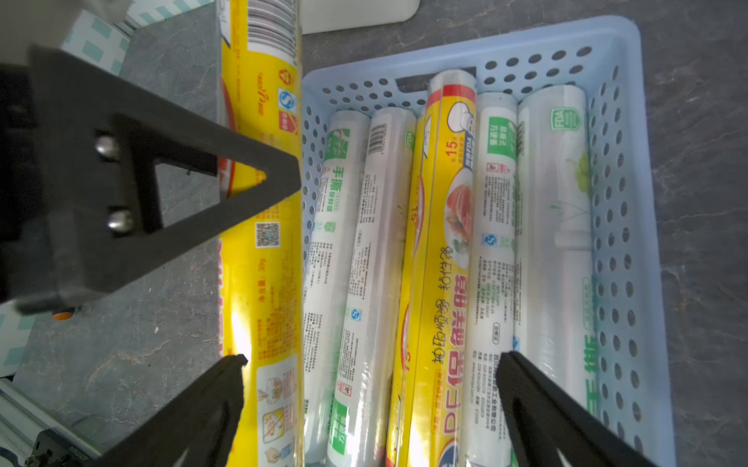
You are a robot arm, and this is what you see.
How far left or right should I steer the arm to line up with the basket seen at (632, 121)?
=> 0.157 m to the right, approximately.
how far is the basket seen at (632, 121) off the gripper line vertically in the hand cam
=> A correction of 0.071 m up.
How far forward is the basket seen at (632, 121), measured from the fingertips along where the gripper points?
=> I'd say 0.105 m.
